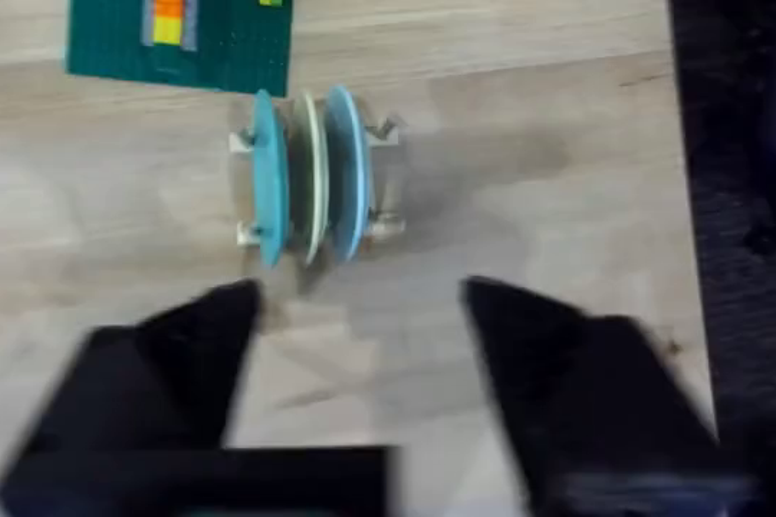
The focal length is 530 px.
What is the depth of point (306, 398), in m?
0.41
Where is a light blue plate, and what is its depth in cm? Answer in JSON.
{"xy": [270, 155], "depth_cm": 30.0}
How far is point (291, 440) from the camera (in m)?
0.41
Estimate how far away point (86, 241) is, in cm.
39.2
